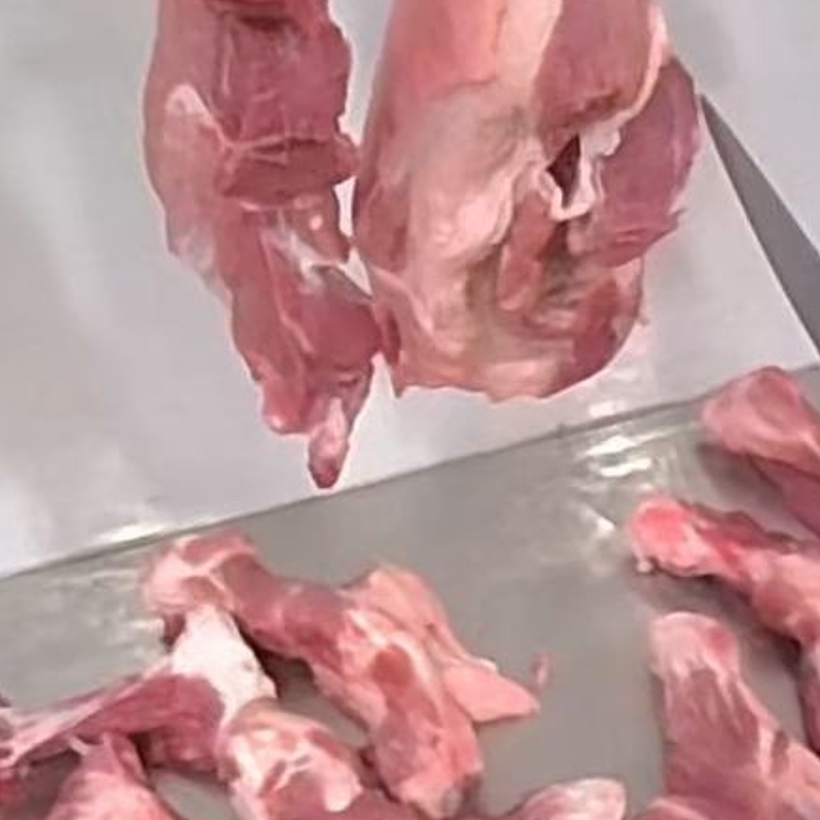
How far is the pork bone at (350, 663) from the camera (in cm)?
92.4
